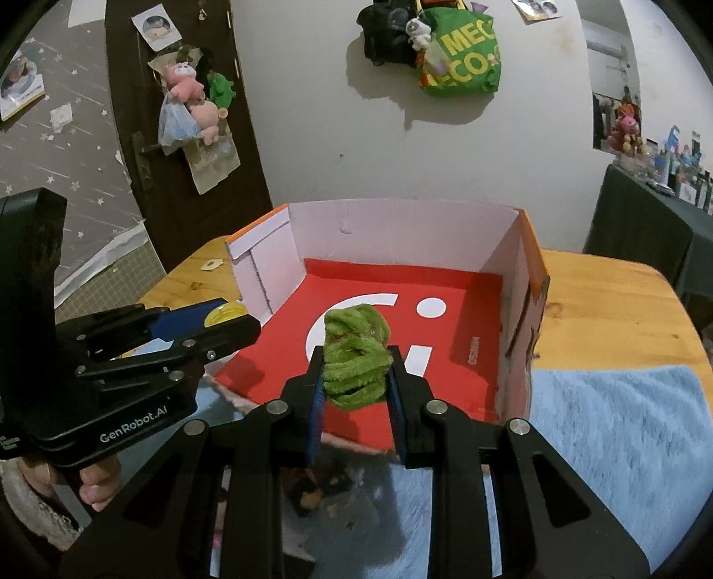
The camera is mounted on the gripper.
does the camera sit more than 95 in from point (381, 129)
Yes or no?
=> no
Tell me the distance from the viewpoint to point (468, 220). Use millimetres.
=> Its depth is about 259 mm.
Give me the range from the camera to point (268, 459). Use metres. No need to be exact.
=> It's about 0.06 m away.
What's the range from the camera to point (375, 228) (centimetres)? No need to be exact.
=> Approximately 31 cm.
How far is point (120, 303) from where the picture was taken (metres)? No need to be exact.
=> Roughly 0.77 m from the viewpoint.
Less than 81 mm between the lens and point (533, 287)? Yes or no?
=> no
